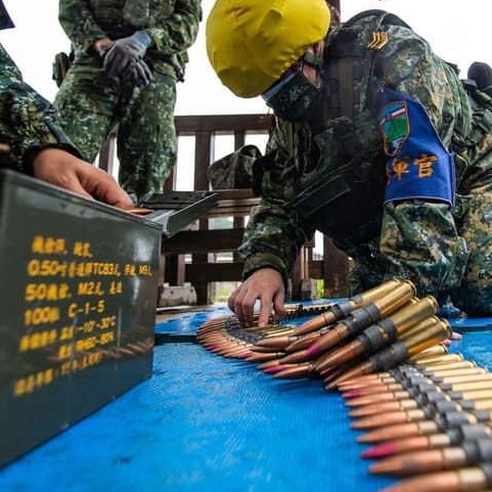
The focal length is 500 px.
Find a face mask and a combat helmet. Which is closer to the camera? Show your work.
Face mask: pixel (296, 98), depth: about 107.8 cm
Combat helmet: pixel (263, 30), depth: about 97.0 cm
Compare the depths: 97.0 < 107.8
Answer: combat helmet
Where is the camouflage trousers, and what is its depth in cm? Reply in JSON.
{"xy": [476, 240], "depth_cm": 118.3}
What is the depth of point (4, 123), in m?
0.732
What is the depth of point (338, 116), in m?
1.117
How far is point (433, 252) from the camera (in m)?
0.866
